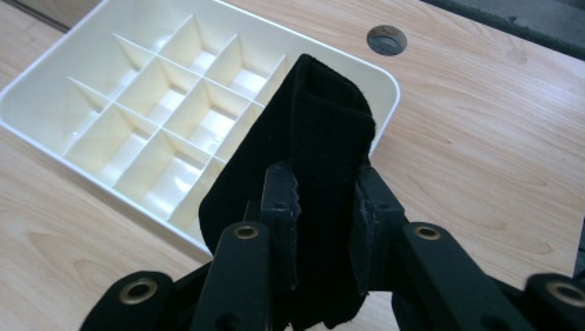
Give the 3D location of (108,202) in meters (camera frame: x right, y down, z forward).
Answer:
(-0.178, 0.035, 0.290)

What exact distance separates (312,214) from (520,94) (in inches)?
14.33

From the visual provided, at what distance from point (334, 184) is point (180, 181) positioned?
0.785ft

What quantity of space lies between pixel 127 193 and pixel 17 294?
12.8 cm

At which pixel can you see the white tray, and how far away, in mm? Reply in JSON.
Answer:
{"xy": [43, 116], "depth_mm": 279}

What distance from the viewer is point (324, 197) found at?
93 mm

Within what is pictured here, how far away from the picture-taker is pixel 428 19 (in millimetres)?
382

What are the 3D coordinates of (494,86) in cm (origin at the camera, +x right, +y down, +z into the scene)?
(23.4, -9.2, 34.1)

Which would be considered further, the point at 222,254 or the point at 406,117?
the point at 406,117

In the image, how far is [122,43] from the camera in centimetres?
31.4

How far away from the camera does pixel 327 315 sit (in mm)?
109

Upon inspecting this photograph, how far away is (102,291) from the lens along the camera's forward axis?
26.0 cm

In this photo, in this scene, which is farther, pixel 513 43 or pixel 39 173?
pixel 513 43

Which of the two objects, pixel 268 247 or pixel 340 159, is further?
pixel 340 159

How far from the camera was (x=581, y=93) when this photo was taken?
0.337 metres

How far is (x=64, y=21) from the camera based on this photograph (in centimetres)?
37.9

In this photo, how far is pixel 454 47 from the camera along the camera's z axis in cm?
36.4

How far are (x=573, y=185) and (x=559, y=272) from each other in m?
0.091
